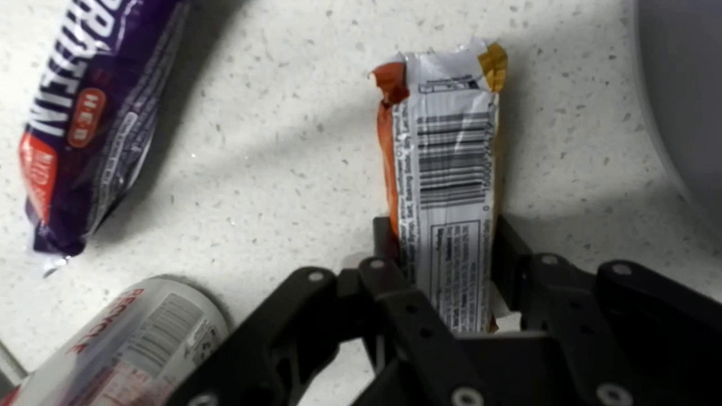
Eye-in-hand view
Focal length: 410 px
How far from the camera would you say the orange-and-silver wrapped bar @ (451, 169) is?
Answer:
14.2 centimetres, roughly.
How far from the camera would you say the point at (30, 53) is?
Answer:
16.2 centimetres, roughly.
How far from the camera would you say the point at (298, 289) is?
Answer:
11.3 centimetres, roughly.
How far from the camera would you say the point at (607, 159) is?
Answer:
16.0 centimetres, roughly.
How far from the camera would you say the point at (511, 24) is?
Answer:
14.6 centimetres, roughly.
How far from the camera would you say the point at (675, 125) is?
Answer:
14.9 centimetres, roughly.
